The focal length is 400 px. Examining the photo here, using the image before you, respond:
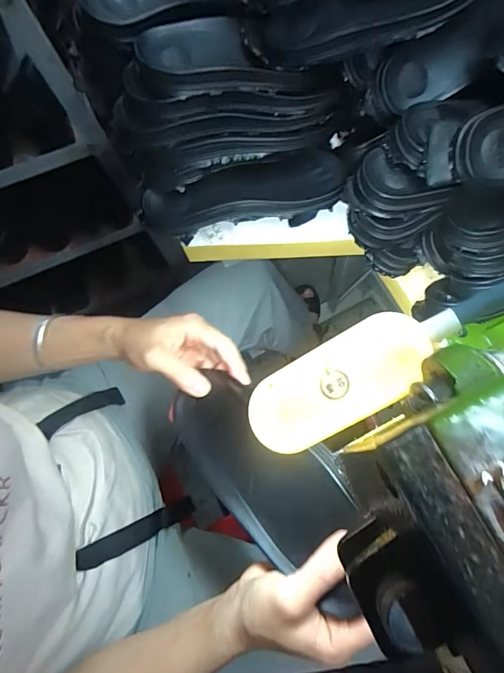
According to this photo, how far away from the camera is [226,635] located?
27.3 cm

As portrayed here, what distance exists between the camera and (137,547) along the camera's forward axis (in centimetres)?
45.1

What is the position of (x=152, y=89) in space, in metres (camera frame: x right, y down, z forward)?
(-0.093, -0.249, 0.432)

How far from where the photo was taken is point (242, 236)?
1.619 feet

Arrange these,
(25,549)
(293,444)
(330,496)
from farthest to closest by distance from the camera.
(25,549), (330,496), (293,444)

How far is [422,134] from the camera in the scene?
1.293ft

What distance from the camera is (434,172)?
0.375m

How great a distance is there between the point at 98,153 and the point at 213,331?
540 millimetres

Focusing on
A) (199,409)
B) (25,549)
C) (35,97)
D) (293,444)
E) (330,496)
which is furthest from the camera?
(35,97)

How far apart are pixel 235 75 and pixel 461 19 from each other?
0.736 ft

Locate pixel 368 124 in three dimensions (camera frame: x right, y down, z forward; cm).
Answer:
(13.9, -24.0, 44.8)

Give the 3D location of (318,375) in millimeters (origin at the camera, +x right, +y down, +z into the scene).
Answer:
(28, 16, 151)

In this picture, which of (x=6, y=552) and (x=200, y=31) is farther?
(x=200, y=31)

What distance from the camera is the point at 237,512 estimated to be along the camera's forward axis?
306mm

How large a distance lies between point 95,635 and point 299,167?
1.781 feet

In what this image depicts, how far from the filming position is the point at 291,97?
1.455 ft

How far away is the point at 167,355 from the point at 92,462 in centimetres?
15.9

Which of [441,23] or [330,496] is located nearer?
[330,496]

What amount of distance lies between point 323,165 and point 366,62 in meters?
0.109

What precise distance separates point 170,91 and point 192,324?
241 millimetres

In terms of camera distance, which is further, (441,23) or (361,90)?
(361,90)

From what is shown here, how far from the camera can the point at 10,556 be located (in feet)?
0.922

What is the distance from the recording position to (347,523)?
0.256m
